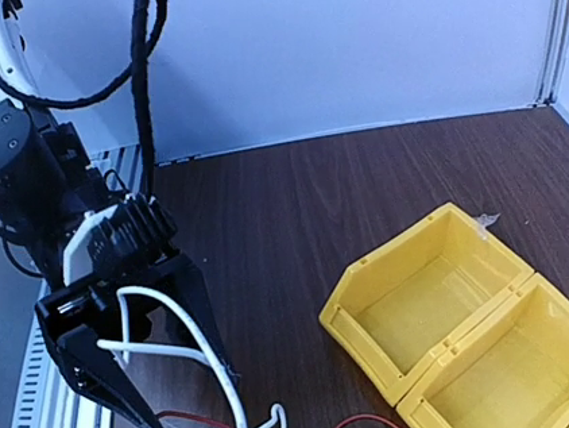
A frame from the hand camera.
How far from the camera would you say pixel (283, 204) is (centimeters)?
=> 60.6 centimeters
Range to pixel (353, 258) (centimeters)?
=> 53.2 centimeters
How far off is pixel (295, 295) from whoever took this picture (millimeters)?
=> 506 millimeters
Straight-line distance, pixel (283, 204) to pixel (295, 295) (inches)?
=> 5.7 inches
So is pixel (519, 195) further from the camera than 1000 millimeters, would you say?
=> Nope
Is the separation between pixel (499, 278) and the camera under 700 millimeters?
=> Yep
